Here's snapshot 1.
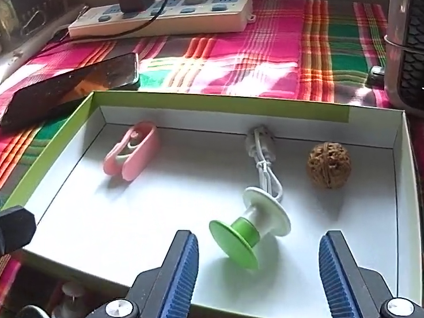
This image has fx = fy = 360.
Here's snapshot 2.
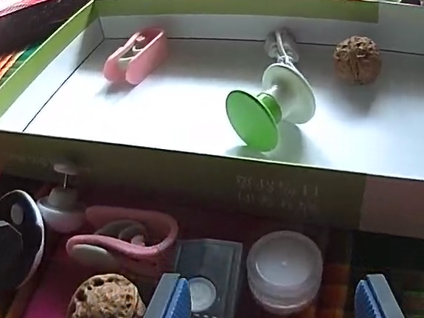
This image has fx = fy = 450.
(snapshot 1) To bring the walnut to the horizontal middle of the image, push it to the left.
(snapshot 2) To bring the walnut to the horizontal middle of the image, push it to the left.
